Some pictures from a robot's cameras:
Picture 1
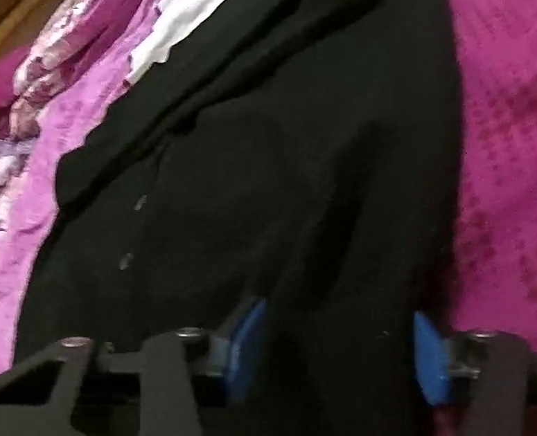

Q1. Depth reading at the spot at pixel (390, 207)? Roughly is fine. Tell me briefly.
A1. The depth is 177 millimetres.

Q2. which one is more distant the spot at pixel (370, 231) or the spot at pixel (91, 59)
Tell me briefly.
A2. I think the spot at pixel (91, 59).

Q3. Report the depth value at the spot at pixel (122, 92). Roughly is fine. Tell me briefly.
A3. Estimated at 686 millimetres.

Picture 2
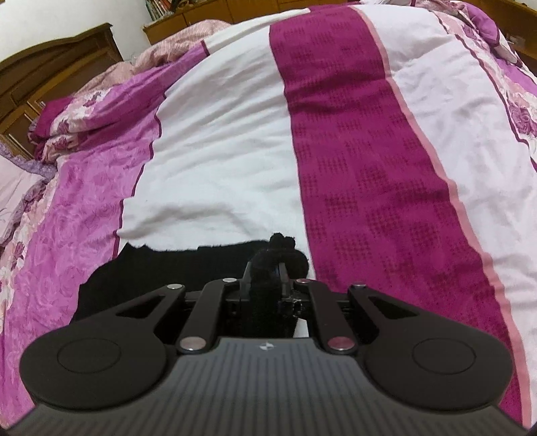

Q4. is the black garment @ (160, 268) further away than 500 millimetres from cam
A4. no

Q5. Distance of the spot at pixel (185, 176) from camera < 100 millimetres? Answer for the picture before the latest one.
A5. no

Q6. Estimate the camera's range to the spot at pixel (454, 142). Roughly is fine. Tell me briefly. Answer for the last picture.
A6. Around 273 millimetres.

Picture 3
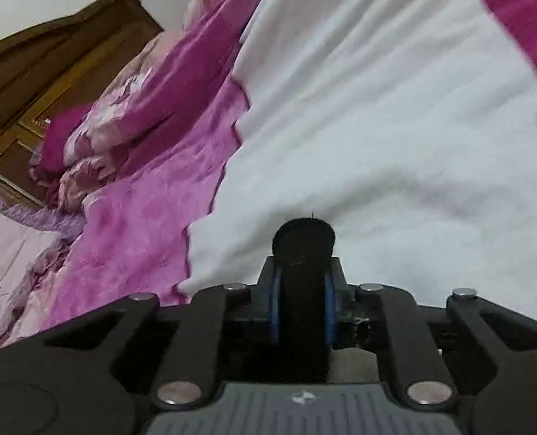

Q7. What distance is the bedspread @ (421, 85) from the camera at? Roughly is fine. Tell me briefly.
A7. The camera is 272 millimetres from the bedspread @ (421, 85).

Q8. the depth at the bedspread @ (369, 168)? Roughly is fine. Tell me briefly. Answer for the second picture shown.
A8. Depth: 296 millimetres.

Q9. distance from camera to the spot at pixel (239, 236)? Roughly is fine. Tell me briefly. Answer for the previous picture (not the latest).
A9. The depth is 299 millimetres.

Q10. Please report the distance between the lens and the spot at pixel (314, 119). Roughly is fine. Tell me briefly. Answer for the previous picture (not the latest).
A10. That's 379 millimetres.

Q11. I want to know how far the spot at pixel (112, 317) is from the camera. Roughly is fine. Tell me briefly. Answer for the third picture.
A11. 84 millimetres from the camera.

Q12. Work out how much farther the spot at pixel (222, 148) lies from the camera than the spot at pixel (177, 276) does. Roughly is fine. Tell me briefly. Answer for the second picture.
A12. by 118 millimetres

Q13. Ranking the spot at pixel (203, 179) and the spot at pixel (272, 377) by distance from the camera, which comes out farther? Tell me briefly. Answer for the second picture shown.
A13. It would be the spot at pixel (203, 179).

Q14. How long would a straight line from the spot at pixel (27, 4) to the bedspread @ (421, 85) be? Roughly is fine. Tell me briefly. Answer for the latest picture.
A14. Around 1687 millimetres, point to point.

